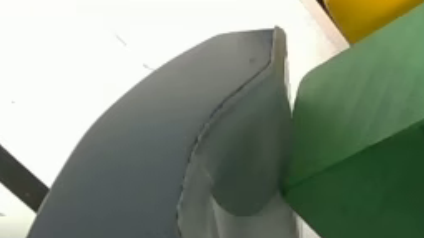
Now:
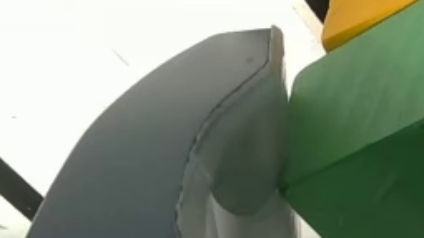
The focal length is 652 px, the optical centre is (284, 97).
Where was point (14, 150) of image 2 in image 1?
[12, 135]
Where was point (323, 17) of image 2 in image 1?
out of view
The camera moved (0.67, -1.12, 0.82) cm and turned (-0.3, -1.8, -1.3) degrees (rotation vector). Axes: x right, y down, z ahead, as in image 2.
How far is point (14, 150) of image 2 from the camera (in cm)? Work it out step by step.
Match in image 1: (12, 135)
Lens distortion: small
With the camera's turn undone = (12, 135) rotated by (0.3, 1.8, 1.3) degrees = (35, 125)
Shift in y = 125 - 150 = -25 px
Pixels from centre = 125 - 97 = 28 px
Depth = (focal length × move down - pixels from centre × move ahead) / shift = (652 × (-1.12) - 28 × 0.82) / (-25) = (-730.24 - 22.96) / (-25) = -753.2 / (-25) = 30.1 cm
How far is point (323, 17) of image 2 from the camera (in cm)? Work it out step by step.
Match in image 1: out of view, so can't triangulate
Depth ≈ 23.4 cm
